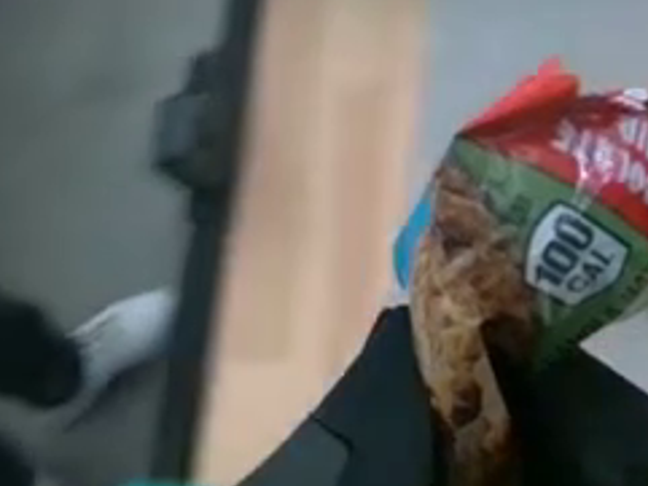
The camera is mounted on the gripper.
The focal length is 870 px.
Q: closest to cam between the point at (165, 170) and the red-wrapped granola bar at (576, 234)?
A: the red-wrapped granola bar at (576, 234)
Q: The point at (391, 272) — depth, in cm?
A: approx. 49.1 cm
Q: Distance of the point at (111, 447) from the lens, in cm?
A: approx. 131.2 cm
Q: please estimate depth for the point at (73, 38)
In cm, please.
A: approx. 165.6 cm
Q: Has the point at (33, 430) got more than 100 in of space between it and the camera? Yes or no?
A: no
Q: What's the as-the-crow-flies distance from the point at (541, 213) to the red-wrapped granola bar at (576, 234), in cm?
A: approx. 0.4 cm
